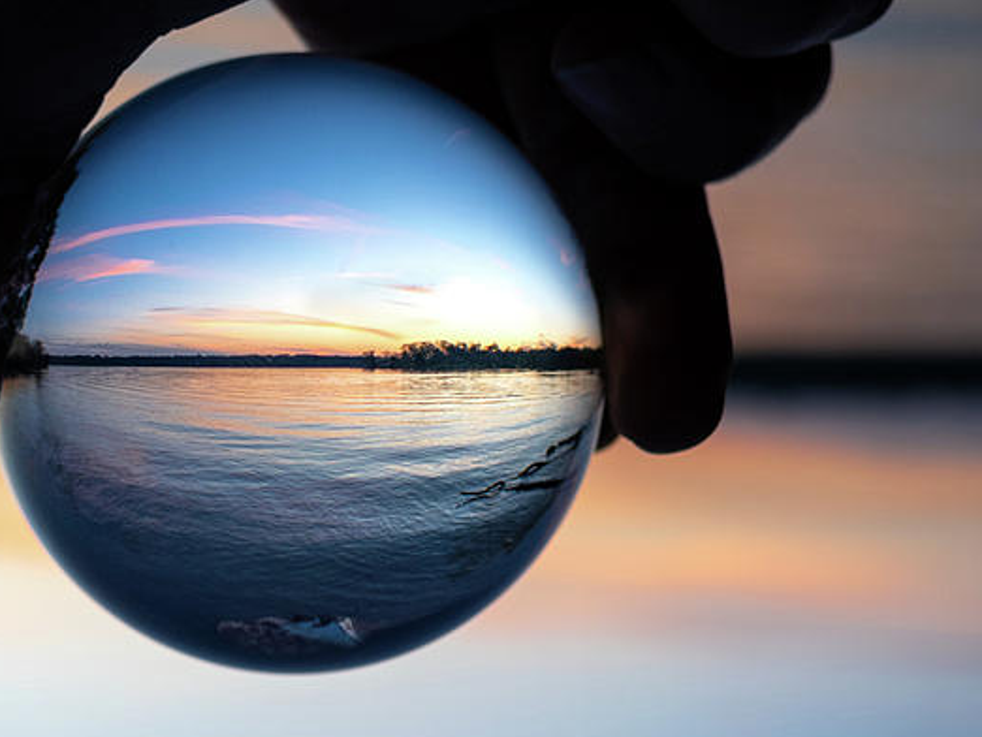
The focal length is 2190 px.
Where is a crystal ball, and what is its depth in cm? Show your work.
Position in the image: (294, 365)
Opposite edges: (209, 658), (379, 72)
Size in pixels = √((379 − 209)² + (658 − 72)²) = 610 px
Physical size ≈ 7.9 cm
Depth = focal length × physical size / size in pixels = 2190 × 7.9 / 610 = 28.4 cm
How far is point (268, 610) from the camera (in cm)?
29.6
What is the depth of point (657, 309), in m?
0.360
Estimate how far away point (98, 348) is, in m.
0.281
